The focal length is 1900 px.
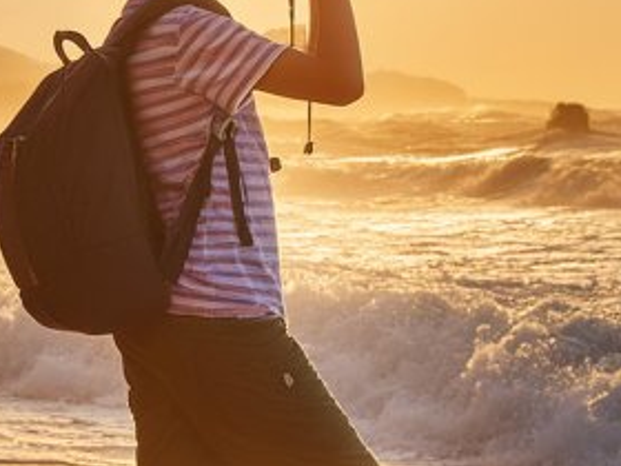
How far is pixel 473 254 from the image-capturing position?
1487cm

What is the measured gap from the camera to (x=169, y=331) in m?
3.33

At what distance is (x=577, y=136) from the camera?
3088cm

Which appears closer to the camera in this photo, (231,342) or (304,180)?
(231,342)

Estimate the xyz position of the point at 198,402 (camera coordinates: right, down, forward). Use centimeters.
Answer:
(-20, 30, 337)

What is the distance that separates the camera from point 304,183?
2677 centimetres

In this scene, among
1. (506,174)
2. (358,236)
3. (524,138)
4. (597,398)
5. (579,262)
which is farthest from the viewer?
(524,138)

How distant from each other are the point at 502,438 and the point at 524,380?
1.93ft

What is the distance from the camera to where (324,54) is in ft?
10.9

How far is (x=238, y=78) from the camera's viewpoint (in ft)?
10.7

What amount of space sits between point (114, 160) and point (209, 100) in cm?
20

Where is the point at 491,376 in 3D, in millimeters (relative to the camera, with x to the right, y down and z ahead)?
(926, 734, 9763)

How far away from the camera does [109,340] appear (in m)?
11.1

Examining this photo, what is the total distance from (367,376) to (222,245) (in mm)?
7170

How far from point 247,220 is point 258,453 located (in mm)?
413

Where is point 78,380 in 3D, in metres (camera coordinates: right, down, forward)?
(-1.31, 0.83, 10.70)

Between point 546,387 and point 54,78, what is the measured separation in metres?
6.44

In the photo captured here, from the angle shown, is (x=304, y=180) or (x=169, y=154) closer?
(x=169, y=154)

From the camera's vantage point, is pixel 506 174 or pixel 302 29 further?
pixel 506 174

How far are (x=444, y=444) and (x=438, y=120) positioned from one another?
34713 millimetres

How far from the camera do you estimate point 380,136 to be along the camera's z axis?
37.3 metres

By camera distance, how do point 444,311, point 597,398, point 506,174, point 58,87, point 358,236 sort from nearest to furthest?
point 58,87 < point 597,398 < point 444,311 < point 358,236 < point 506,174

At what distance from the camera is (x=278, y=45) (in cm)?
328
